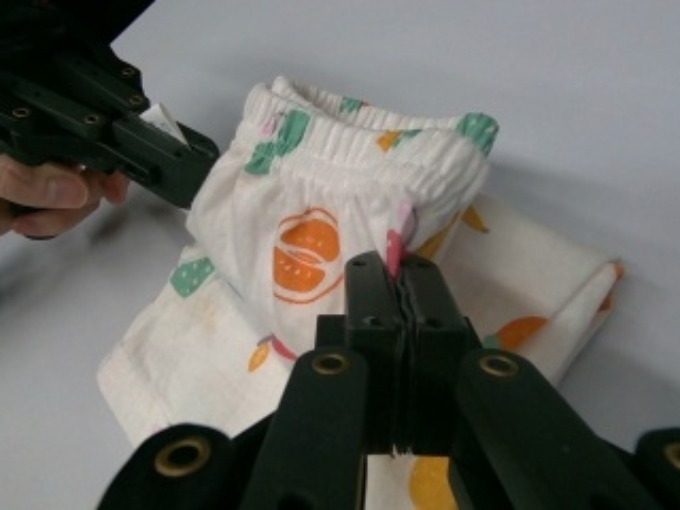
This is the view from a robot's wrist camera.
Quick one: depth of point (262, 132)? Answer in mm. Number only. 164
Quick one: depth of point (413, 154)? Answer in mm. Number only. 123
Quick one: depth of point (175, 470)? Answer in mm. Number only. 53
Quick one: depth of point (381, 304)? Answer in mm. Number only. 83
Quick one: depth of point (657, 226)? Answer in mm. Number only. 126
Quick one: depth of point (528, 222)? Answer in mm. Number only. 142
